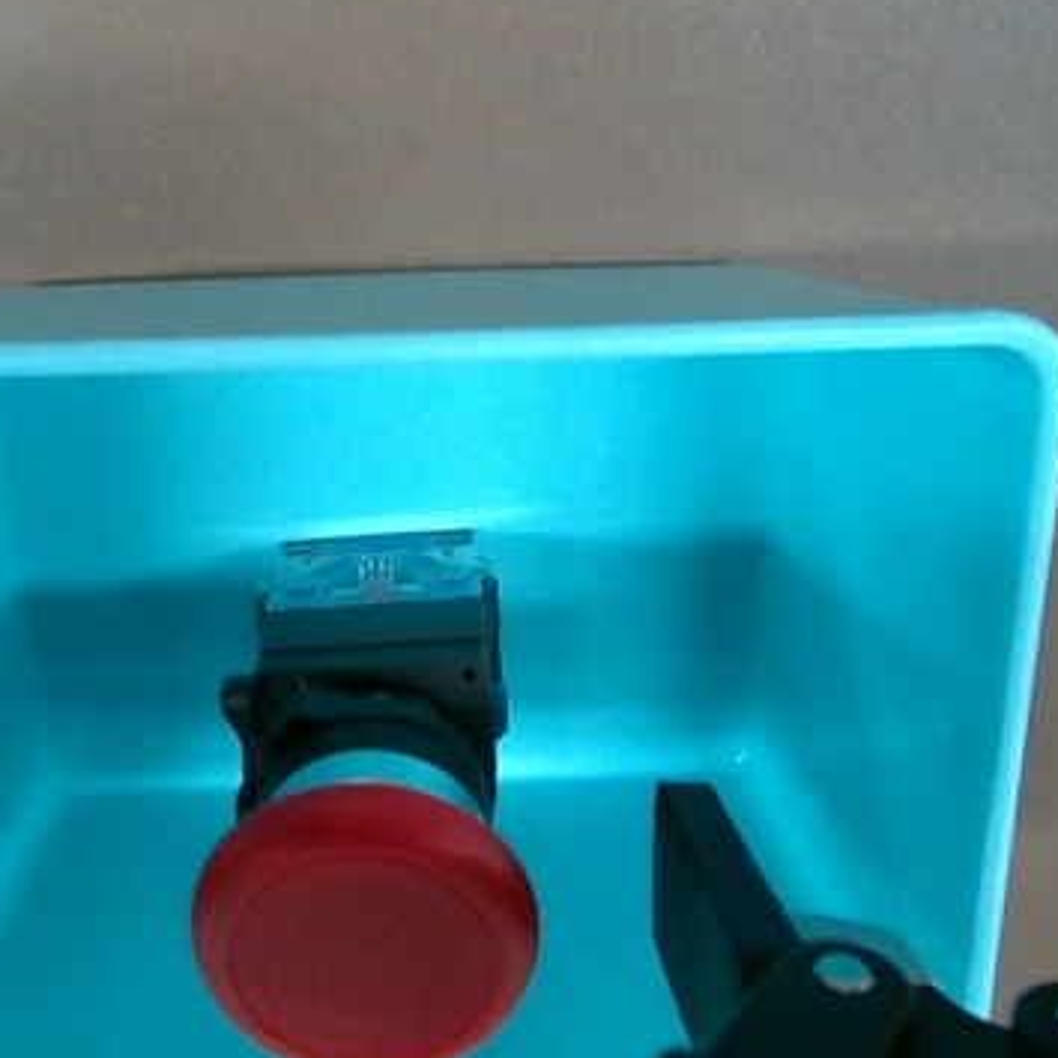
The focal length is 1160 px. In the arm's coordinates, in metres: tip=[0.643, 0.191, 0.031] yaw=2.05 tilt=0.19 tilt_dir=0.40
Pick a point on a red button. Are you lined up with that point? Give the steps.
Red button: pixel (369, 930)
Spot straight below the gripper: (319, 815)
Offset right in the picture ~ 0.009 m
Offset up in the picture ~ 0.016 m (measured parallel to the ground, though from here the point appears below the landing spot)
Picture right, in the arm's axes = (cos(yaw), sin(yaw)) = (cos(2.05), sin(2.05)) = (-0.461, 0.887)
Picture up, in the arm's axes = (-sin(yaw), cos(yaw)) = (-0.887, -0.461)
Move = offset right * picture right + offset up * picture up = 0.009 * (-0.461, 0.887) + 0.016 * (-0.887, -0.461) = (-0.018, 0.001) m
Goal = tip + move = (0.643, 0.191) + (-0.018, 0.001) = (0.625, 0.192) m
Distance to move = sqrt((-0.018)**2 + 0.001**2) = 0.018 m
Lined up (within 0.02 m)? 0.018 < 0.02, so yes
